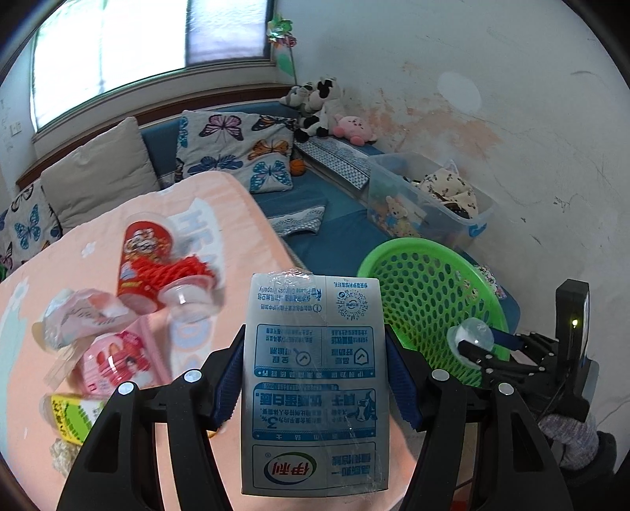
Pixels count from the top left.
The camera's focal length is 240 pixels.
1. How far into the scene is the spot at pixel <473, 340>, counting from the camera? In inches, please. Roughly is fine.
9 inches.
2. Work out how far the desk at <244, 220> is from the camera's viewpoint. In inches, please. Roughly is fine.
15 inches.
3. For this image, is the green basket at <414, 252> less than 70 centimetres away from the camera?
Yes.
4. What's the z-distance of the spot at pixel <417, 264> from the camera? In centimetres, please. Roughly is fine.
39 centimetres.
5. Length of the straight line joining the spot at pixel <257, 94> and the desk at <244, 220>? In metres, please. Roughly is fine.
1.35 metres.
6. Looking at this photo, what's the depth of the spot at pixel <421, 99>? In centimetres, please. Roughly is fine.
75 centimetres.
